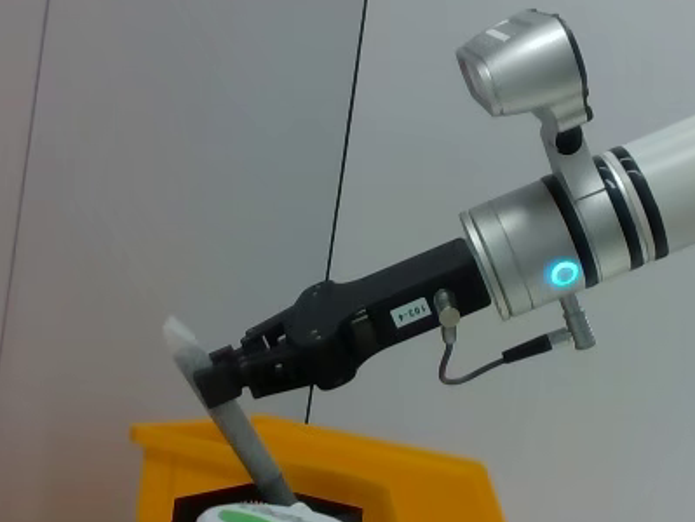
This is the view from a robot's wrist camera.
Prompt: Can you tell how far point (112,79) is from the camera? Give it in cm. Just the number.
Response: 71.0

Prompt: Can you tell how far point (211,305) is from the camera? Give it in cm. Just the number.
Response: 83.6

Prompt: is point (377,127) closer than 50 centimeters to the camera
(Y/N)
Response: N.

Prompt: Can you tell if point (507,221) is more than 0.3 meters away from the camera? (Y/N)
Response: Y.

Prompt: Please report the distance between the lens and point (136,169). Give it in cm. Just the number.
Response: 73.9

